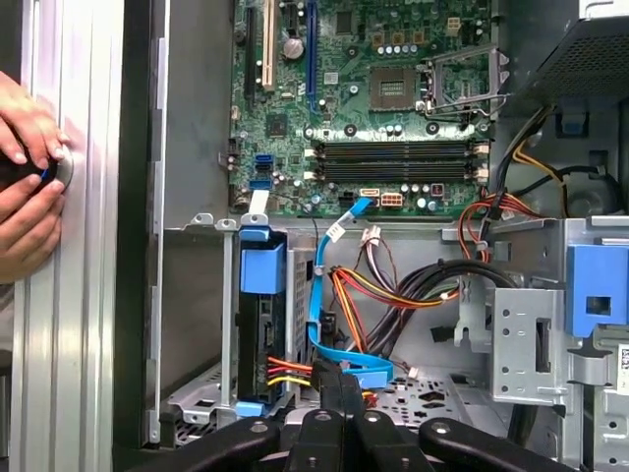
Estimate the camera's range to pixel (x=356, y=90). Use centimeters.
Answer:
36.6 cm
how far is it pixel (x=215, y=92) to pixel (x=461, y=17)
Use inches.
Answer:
9.3 in
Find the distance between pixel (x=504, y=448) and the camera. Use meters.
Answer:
0.096 m
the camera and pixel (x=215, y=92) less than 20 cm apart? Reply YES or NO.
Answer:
NO
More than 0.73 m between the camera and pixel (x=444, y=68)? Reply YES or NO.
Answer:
NO
